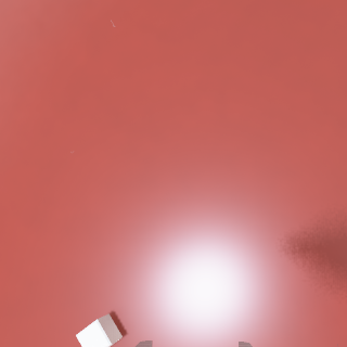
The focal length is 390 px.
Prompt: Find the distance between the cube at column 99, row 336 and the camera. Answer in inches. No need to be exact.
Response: 13

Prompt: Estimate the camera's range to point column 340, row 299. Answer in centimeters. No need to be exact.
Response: 30

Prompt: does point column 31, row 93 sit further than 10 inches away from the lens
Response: yes

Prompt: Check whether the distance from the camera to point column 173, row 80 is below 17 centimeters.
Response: no

